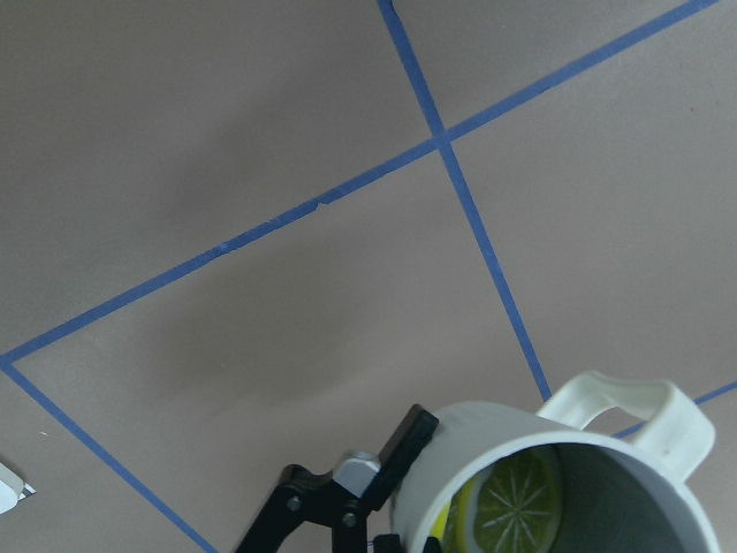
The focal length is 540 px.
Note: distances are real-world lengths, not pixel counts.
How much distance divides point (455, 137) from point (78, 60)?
257mm

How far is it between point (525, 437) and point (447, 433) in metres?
0.036

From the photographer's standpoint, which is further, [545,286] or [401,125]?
[545,286]

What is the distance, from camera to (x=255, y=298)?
439 millimetres

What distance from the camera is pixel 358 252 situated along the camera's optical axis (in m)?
0.432

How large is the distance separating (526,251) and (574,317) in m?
0.091

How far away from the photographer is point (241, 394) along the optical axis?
48.4cm

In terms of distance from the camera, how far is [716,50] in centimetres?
39.3

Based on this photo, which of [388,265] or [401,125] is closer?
[401,125]

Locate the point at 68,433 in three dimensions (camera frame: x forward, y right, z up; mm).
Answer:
(477, -268, -138)

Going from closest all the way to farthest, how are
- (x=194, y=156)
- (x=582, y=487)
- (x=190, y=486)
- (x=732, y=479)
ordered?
(x=582, y=487), (x=194, y=156), (x=190, y=486), (x=732, y=479)

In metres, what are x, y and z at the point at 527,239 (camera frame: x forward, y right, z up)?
(0.448, 0.133, 0.034)

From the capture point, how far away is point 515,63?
37.8 centimetres

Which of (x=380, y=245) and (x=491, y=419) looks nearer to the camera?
(x=491, y=419)

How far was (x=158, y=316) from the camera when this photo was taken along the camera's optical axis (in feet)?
1.423

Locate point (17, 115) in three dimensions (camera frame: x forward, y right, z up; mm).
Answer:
(348, -229, 107)

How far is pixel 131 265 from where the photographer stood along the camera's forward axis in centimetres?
40.9

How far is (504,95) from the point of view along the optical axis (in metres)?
0.388

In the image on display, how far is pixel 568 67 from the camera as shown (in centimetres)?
38.4

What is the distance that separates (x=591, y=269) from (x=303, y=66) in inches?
11.68

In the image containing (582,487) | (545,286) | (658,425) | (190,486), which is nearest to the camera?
(658,425)

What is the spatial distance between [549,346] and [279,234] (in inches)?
10.89

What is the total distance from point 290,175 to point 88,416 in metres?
0.284
